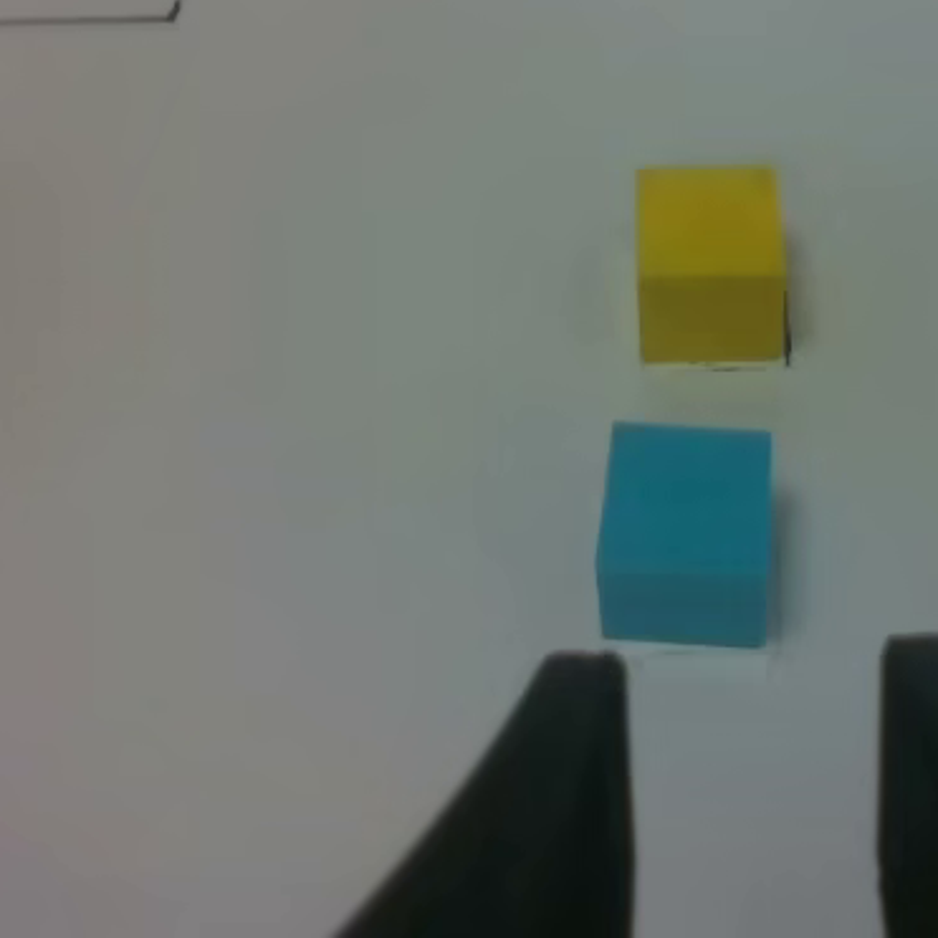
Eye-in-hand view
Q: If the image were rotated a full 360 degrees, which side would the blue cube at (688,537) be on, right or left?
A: right
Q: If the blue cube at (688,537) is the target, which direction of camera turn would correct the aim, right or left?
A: right
